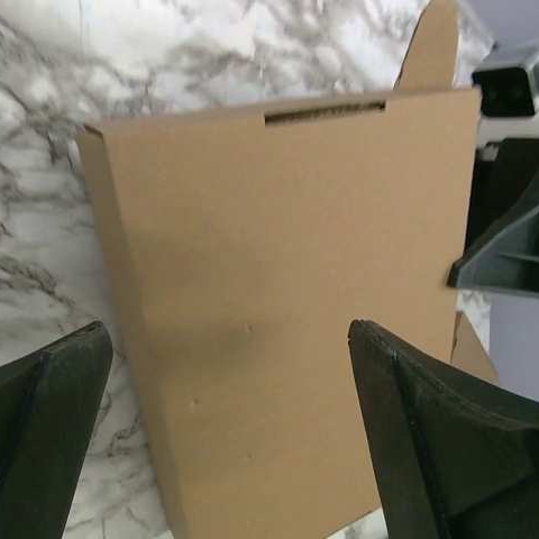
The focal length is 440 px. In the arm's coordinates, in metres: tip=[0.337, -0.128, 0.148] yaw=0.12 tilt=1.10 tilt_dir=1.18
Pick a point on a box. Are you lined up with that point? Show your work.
Box: pixel (261, 227)
Spot straight below the gripper: (172, 323)
Error right in the image ≈ 0.028 m
Error up in the image ≈ 0.038 m
Image right, in the arm's axes = (cos(yaw), sin(yaw)) = (cos(0.12), sin(0.12)) = (0.993, 0.120)
Image up, in the arm's axes = (-sin(yaw), cos(yaw)) = (-0.120, 0.993)
Move = error right × image right + error up × image up = 0.028 × (0.993, 0.120) + 0.038 × (-0.120, 0.993) = (0.023, 0.041) m
New position = tip + move = (0.337, -0.128) + (0.023, 0.041) = (0.360, -0.087) m
Distance to move = √(0.023² + 0.041²) = 0.047 m
Lined up (within 0.02 m)? 0.047 ≥ 0.02, so no
